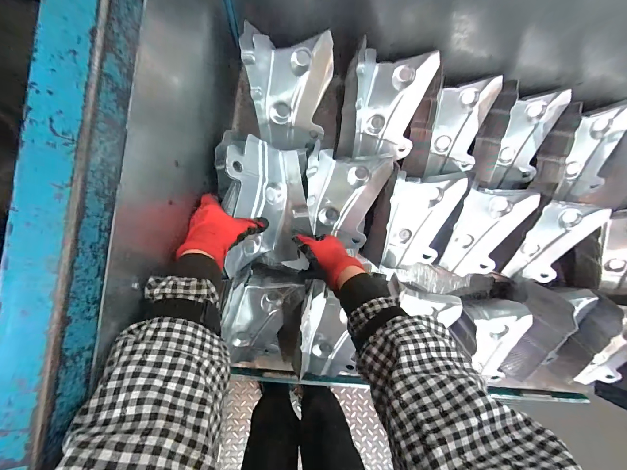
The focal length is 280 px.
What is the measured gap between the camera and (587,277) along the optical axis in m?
0.606

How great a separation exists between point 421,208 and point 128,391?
18.74 inches

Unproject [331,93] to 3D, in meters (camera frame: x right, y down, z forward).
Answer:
(0.038, -0.299, 0.590)

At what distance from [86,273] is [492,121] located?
0.644 meters

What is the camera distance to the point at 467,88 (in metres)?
0.519

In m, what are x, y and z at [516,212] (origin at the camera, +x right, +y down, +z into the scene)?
(0.376, -0.042, 0.517)

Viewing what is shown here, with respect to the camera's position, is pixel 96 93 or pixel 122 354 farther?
pixel 122 354

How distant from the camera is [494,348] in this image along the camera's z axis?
53.3 cm

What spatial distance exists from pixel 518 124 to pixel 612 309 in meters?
0.386

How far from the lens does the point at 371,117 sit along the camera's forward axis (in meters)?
0.512

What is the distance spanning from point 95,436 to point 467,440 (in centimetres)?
24.0

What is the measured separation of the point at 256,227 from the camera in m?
0.402

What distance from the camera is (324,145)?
2.043ft

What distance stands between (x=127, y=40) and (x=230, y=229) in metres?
0.209

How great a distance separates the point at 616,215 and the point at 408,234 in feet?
1.504

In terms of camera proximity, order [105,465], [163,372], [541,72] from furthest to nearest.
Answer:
[541,72], [163,372], [105,465]

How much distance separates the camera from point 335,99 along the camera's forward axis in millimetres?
590

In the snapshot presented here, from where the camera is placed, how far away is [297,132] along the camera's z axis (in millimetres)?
517

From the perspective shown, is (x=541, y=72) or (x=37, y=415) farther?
(x=541, y=72)

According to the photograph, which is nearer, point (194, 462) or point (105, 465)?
point (105, 465)

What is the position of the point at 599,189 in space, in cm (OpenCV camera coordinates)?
(60.7, -9.8, 59.2)

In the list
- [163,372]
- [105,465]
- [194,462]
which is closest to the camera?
[105,465]

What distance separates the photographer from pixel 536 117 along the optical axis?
0.535m
